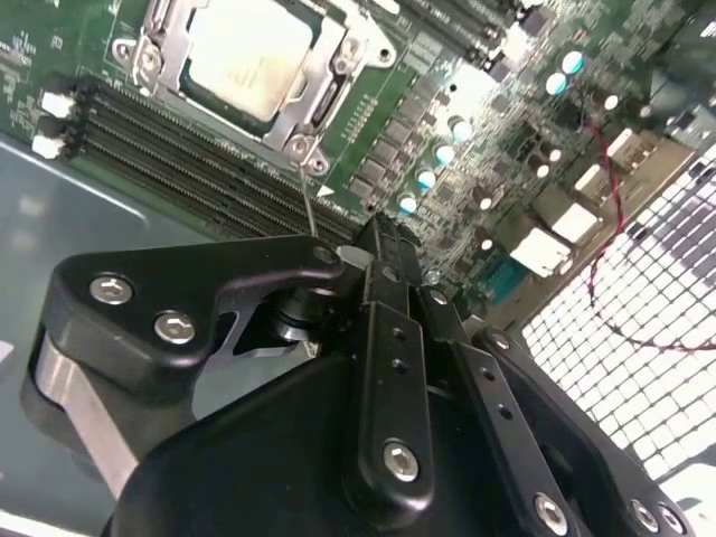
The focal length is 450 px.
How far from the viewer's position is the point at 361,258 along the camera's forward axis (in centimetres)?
12.9

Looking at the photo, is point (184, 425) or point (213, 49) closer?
point (184, 425)

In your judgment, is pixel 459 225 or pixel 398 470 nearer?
pixel 398 470

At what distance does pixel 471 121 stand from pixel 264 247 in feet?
0.43

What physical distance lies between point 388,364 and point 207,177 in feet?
0.53

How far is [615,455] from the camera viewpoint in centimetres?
9.0

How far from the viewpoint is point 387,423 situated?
0.07 m

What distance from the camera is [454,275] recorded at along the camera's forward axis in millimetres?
237

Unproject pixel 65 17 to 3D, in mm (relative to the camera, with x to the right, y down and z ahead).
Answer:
(-118, -101, 178)

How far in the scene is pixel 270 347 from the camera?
10.6 centimetres

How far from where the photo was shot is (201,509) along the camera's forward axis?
51mm

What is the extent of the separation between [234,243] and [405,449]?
2.23 inches

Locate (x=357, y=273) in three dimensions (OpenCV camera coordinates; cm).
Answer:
(0.0, 0.2, 12.1)

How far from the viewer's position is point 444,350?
0.328 ft

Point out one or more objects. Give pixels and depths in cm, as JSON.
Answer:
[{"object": "cpu cover", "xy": [332, 71], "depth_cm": 18.2}]

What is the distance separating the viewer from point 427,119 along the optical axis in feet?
0.64

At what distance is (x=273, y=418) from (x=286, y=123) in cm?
15.1

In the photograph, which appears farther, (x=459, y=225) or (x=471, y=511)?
(x=459, y=225)
